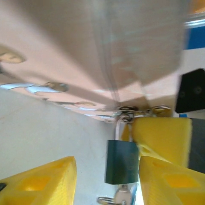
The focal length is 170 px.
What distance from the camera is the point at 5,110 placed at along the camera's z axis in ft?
0.295

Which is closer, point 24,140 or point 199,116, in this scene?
point 24,140

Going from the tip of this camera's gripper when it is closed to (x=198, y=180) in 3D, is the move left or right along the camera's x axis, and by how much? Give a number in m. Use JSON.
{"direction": "right", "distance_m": 0.034}

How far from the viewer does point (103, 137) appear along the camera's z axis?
0.732ft

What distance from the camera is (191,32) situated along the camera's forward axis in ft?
2.393

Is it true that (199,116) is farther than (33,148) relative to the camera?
Yes

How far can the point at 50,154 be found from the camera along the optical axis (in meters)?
0.122

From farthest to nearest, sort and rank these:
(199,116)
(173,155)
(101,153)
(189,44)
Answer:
1. (189,44)
2. (101,153)
3. (199,116)
4. (173,155)

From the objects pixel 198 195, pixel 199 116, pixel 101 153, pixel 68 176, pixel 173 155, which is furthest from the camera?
pixel 101 153

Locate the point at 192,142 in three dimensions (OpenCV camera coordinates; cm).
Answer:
(5.8, 2.5, 10.6)

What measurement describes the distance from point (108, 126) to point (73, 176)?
0.515ft

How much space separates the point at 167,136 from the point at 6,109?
94 millimetres

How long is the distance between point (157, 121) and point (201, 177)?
47 millimetres

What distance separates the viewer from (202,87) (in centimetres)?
16.4

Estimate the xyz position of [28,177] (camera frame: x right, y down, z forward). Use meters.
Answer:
(-0.031, 0.031, 0.070)

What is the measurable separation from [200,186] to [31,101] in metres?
0.099

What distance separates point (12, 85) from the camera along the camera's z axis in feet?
0.289

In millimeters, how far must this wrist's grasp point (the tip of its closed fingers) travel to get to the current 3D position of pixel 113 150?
8

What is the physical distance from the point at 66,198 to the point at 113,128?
0.194 m

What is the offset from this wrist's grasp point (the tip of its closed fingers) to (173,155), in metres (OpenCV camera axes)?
(0.039, -0.003, 0.005)

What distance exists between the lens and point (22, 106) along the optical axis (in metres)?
0.100

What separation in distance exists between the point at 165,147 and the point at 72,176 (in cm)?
5.7

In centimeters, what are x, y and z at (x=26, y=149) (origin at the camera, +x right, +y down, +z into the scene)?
(-4.6, 2.9, 10.2)

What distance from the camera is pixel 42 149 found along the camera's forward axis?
11.5 cm

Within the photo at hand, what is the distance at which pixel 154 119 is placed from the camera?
0.109 meters

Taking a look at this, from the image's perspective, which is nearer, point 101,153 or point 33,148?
point 33,148

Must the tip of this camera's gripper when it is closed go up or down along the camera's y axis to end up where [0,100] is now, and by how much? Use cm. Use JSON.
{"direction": "up", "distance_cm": 3.6}
